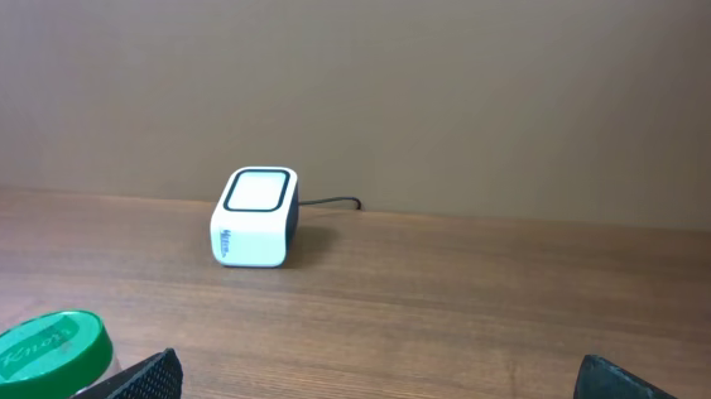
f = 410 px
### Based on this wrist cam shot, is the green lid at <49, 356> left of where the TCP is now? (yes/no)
Yes.

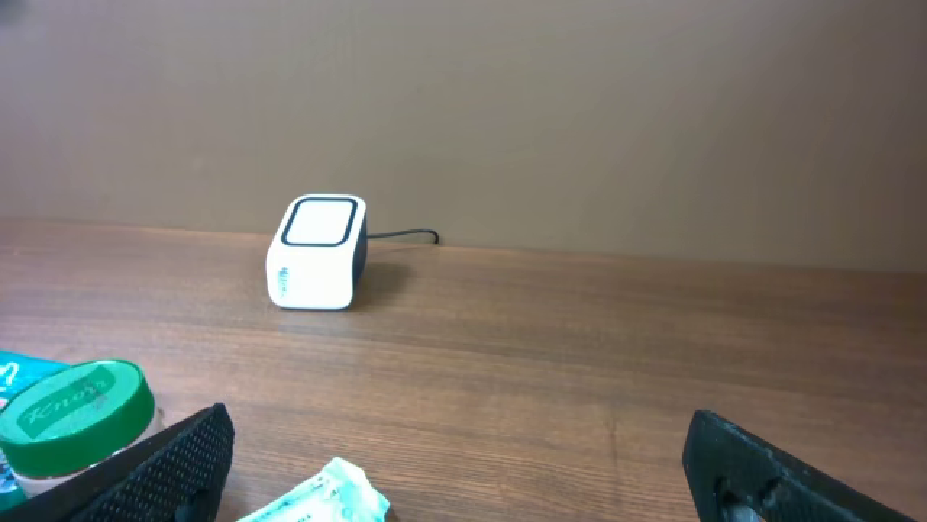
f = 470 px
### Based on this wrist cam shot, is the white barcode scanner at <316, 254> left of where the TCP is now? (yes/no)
Yes.

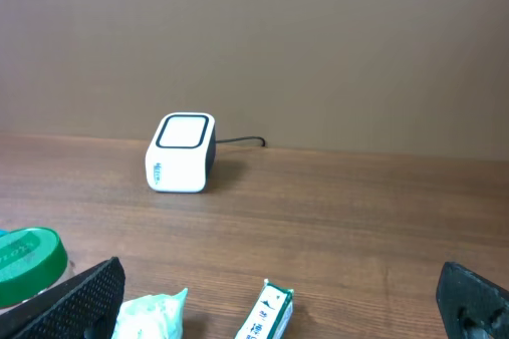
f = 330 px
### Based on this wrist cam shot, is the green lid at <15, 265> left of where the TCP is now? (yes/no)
Yes.

